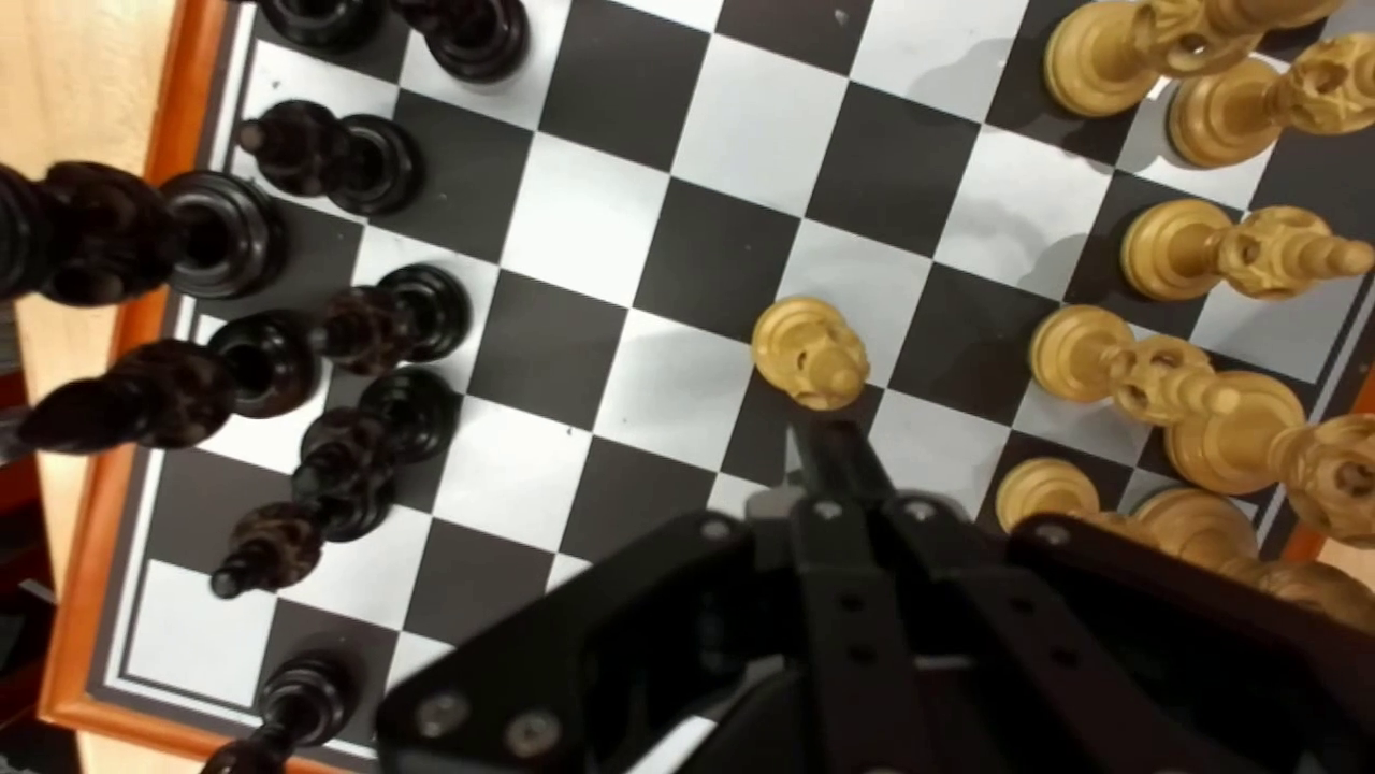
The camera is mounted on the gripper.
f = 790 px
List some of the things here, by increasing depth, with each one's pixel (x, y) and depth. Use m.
- black chess piece: [85, 233]; 0.159 m
- black chess piece: [162, 393]; 0.174 m
- light wooden chess piece: [1327, 469]; 0.179 m
- light wooden chess piece: [804, 347]; 0.186 m
- black chess piece: [274, 546]; 0.188 m
- light wooden chess piece: [1103, 58]; 0.201 m
- light wooden chess piece: [1232, 116]; 0.205 m
- black chess piece: [365, 165]; 0.207 m
- light wooden chess piece: [1177, 249]; 0.211 m
- light wooden chess piece: [1086, 354]; 0.215 m
- black chess piece: [417, 313]; 0.217 m
- light wooden chess piece: [1231, 453]; 0.220 m
- wooden chess board: [618, 217]; 0.225 m
- light wooden chess piece: [1204, 530]; 0.225 m
- black chess piece: [310, 698]; 0.239 m

